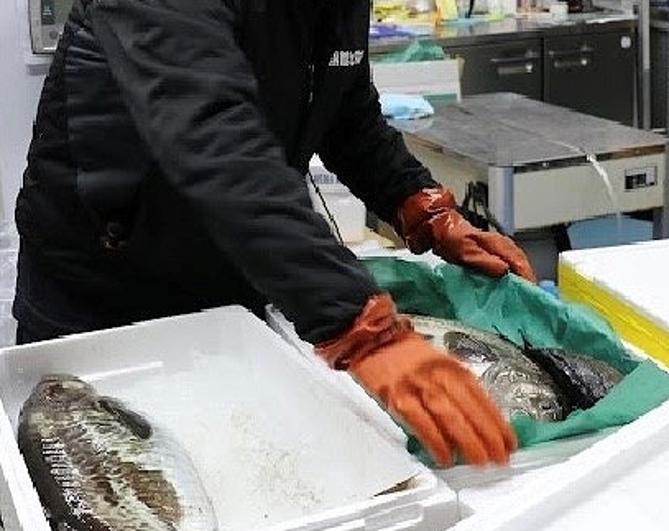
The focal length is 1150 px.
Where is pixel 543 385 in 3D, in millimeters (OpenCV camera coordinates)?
(264, 152, 1467)

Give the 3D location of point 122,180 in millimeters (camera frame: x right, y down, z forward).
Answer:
(-308, -124, 1667)

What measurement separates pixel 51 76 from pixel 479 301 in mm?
756

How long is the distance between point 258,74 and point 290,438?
58 centimetres

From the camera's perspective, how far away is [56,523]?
119cm

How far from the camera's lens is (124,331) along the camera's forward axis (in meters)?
1.57

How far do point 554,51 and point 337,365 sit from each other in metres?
5.04

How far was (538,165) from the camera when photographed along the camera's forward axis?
337cm

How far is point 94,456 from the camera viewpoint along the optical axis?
1278 mm

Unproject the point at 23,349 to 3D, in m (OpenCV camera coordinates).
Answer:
(-0.41, 0.11, 1.52)

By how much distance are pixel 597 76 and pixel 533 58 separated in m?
0.42

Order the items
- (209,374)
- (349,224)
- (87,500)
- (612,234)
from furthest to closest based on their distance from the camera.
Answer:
(612,234) → (349,224) → (209,374) → (87,500)

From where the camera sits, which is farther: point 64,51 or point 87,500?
point 64,51

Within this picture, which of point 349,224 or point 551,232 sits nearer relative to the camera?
point 349,224

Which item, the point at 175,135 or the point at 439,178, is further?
the point at 439,178

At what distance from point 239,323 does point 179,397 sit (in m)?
0.13

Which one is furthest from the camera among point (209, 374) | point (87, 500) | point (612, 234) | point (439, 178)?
point (612, 234)

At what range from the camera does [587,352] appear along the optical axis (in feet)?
5.26

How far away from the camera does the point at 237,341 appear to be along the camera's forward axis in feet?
5.18

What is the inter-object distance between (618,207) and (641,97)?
296 centimetres

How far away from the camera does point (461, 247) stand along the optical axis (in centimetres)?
188

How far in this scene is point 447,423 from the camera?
1.20m

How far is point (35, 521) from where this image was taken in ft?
3.63
